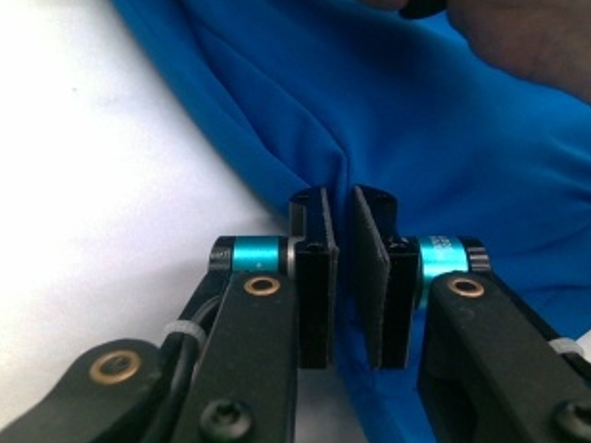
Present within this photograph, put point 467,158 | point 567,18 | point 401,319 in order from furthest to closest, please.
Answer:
point 467,158 > point 567,18 > point 401,319

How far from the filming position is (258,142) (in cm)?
10.9

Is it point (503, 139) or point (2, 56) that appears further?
point (503, 139)

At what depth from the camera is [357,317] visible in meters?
0.10

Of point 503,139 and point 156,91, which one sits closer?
point 156,91

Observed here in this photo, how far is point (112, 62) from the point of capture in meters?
0.13

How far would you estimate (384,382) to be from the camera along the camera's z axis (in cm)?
9.2

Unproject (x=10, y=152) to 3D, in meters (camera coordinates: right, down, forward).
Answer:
(-0.071, -0.017, 0.105)

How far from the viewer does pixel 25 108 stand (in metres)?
0.11

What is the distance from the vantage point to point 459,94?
0.548 ft

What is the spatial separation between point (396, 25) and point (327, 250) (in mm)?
127

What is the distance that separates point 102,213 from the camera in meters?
0.10

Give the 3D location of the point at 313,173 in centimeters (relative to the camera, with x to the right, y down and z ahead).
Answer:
(0.5, -1.3, 11.6)

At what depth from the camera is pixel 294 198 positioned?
3.78 inches

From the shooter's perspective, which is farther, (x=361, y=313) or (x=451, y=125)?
(x=451, y=125)

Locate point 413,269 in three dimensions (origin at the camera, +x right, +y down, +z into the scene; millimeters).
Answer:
(23, 9, 80)

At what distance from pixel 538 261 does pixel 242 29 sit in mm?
125

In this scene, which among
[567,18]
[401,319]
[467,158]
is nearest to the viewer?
[401,319]

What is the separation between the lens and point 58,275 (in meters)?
0.09

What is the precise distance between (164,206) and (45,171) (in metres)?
0.03

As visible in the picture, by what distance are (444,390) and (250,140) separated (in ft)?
0.24

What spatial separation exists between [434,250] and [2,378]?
88 mm
